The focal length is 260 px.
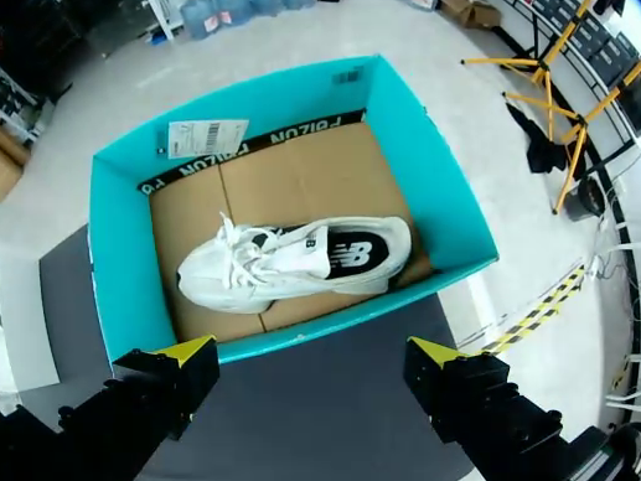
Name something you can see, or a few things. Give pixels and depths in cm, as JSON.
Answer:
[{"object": "white shoe", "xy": [293, 260], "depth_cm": 25.6}, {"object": "paper tag", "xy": [210, 138], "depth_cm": 32.5}]

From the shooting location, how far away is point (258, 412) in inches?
12.28

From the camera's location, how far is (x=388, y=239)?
286 mm

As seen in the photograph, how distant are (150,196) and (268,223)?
0.732 ft

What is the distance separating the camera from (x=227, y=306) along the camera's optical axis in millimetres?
296

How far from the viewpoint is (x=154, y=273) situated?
1.095 ft

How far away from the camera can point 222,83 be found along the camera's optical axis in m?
1.41

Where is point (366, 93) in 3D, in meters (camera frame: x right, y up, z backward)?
(0.069, 0.217, -0.341)

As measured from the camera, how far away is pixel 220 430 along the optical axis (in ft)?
0.99

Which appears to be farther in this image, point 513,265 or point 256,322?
point 513,265

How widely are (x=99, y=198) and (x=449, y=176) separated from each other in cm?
41.4

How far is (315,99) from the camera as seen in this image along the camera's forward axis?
0.33 m

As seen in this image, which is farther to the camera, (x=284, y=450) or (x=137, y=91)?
(x=137, y=91)

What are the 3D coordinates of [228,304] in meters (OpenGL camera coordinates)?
(-0.107, -0.074, -0.288)

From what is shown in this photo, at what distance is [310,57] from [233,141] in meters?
1.55

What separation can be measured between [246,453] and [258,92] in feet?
1.67

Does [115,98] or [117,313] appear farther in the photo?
[115,98]

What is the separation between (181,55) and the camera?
1.53 meters
